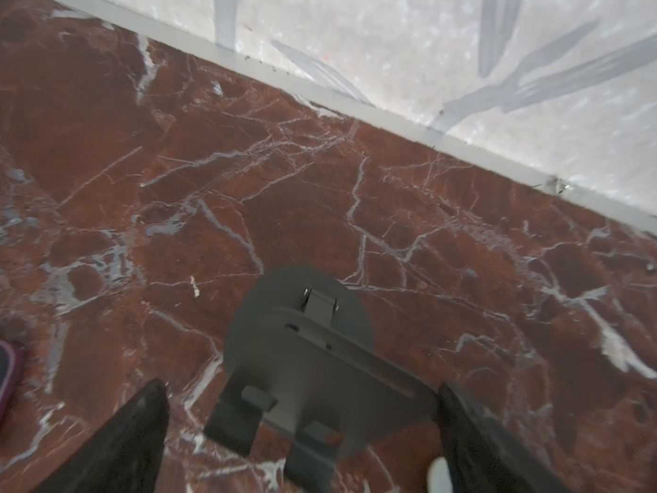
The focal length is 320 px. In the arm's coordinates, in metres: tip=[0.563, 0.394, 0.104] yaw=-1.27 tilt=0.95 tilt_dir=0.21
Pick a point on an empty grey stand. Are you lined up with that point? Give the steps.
Empty grey stand: at (298, 369)
Spot straight below the gripper: (286, 393)
Error right in the picture ≈ 0.003 m
Error up in the picture ≈ 0.007 m
Picture right, in the arm's axes = (cos(yaw), sin(yaw)) = (cos(-1.27), sin(-1.27)) = (0.296, -0.955)
Picture up, in the arm's axes = (-sin(yaw), cos(yaw)) = (0.955, 0.296)
Move = error right × picture right + error up × picture up = 0.003 × (0.296, -0.955) + 0.007 × (0.955, 0.296) = (0.008, -0.001) m
Goal = tip + move = (0.563, 0.394) + (0.008, -0.001) = (0.571, 0.393) m
Distance to move = √(0.008² + (-0.001)²) = 0.008 m
Lined up (within 0.02 m)? 0.008 < 0.02, so yes
